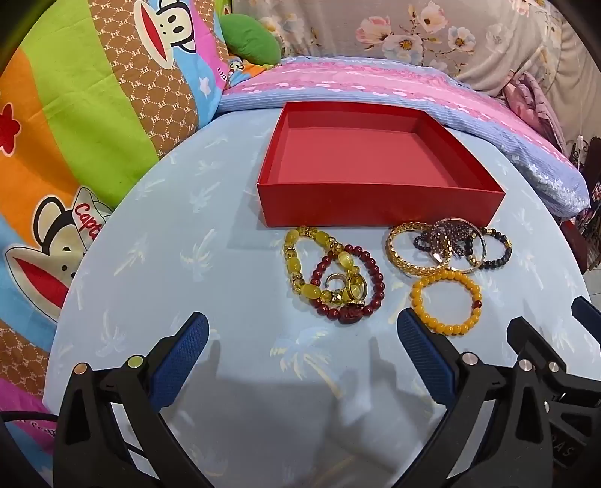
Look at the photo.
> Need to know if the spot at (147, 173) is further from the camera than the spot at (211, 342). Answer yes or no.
Yes.
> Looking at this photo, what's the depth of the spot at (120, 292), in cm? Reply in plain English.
17.0 cm, roughly.
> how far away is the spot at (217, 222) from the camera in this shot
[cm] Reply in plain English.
22.5 cm.
